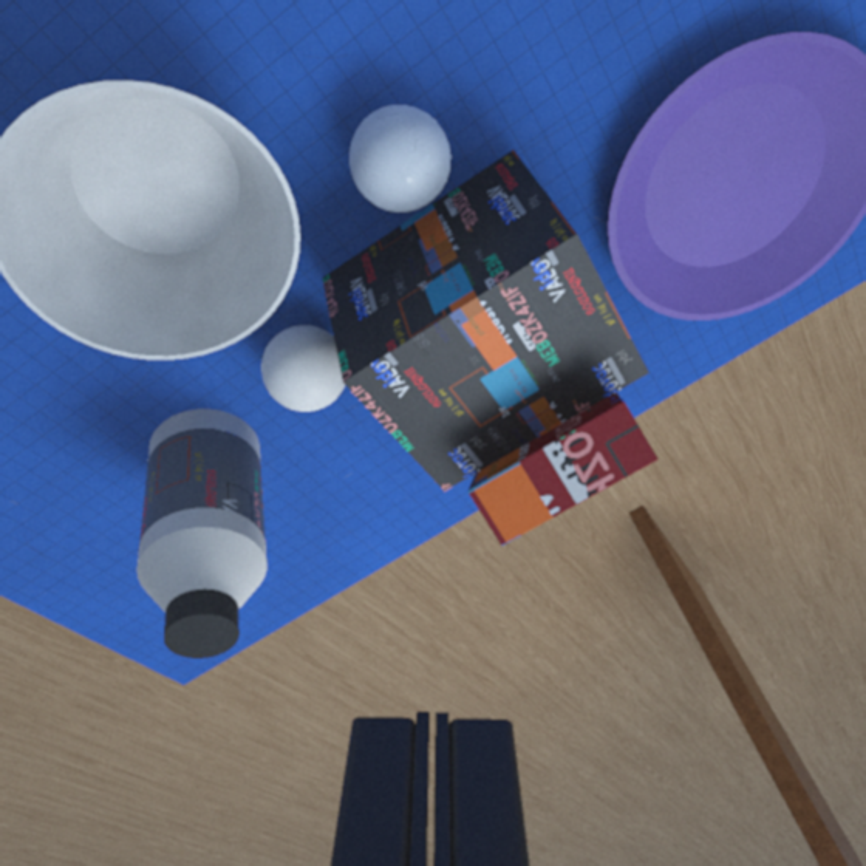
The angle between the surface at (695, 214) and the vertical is 90°.
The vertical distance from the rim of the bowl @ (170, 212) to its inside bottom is 48 mm.
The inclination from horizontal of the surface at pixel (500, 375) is 0°.
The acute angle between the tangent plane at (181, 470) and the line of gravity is 0°.
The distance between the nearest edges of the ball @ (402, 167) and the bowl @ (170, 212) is 32 mm.
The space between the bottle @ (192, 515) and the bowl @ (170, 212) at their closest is 68 mm.
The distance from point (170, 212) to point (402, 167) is 99 mm.
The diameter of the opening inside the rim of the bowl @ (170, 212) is 100 mm.
